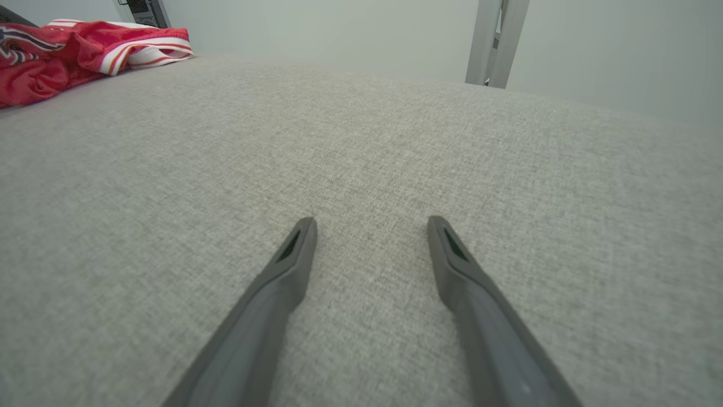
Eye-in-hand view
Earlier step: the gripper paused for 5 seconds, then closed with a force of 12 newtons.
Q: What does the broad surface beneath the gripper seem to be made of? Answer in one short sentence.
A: It seems to be covered in a woven or felt-like fabric.
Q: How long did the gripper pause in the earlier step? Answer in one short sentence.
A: The gripper paused for 5 seconds.
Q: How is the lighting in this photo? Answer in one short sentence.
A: The lighting is soft and even, with no harsh shadows.
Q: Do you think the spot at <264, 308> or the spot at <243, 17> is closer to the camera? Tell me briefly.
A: The spot at <264, 308> is nearer the lens.
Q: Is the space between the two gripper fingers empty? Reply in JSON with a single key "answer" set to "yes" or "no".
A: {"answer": "yes"}
